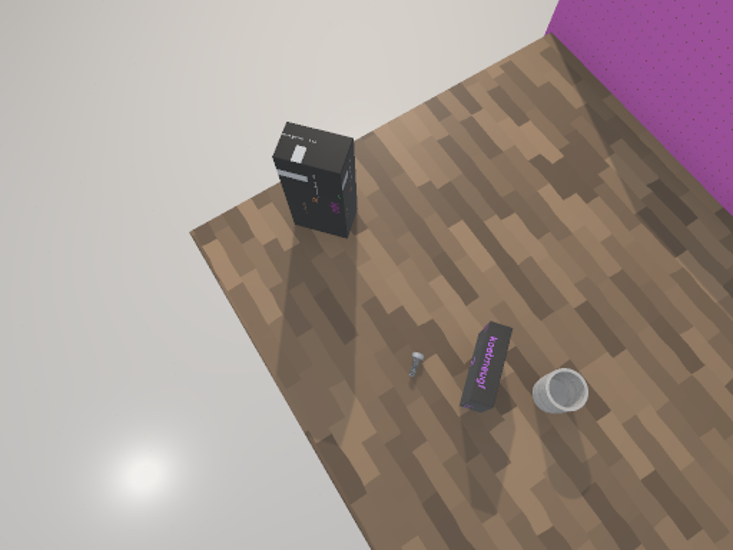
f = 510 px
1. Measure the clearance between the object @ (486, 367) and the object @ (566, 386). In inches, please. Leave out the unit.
2.2
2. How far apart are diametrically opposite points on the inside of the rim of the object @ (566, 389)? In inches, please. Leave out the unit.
1.7
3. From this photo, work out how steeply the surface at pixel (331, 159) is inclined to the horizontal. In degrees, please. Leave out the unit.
0
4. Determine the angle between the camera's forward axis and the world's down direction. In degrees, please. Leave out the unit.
19
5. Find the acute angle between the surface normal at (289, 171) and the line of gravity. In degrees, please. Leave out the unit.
90
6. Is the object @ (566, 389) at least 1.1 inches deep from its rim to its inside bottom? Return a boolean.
true
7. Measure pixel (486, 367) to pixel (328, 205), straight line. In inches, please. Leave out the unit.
11.0
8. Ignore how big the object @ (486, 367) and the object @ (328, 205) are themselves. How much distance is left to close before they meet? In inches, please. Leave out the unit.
9.0
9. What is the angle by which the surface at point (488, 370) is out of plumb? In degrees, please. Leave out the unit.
90
